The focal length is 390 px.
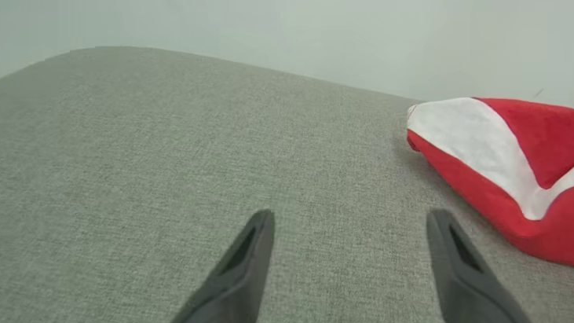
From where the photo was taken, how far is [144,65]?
39.1cm

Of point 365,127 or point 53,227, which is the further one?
point 365,127

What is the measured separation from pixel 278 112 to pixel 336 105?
6.2 cm

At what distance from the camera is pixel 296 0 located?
0.560m

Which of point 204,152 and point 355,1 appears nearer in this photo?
point 204,152

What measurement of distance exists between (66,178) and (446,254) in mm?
225

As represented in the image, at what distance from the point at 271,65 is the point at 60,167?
410 millimetres

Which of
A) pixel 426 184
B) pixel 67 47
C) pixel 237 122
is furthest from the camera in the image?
pixel 67 47

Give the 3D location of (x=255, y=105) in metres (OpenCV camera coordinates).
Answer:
(-0.026, -0.047, 0.335)

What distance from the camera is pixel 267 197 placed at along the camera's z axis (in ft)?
0.771

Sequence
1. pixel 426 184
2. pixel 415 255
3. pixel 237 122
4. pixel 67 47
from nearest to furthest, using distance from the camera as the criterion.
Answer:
1. pixel 415 255
2. pixel 426 184
3. pixel 237 122
4. pixel 67 47

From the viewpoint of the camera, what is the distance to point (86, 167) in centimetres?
24.8

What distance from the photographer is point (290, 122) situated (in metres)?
0.314

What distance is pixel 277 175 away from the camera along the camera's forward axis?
0.829ft

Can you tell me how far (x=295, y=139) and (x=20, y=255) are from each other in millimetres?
176

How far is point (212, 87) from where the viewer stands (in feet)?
1.170

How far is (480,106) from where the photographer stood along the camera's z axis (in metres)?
0.234

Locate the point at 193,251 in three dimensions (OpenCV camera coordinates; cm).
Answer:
(-4.7, 4.5, 19.9)

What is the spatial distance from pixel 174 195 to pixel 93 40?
1.658 feet

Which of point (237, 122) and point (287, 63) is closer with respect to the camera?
point (237, 122)

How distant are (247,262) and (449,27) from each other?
558 millimetres

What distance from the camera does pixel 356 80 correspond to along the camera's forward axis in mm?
599

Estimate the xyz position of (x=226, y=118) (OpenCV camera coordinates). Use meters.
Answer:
(-0.046, -0.033, 0.309)
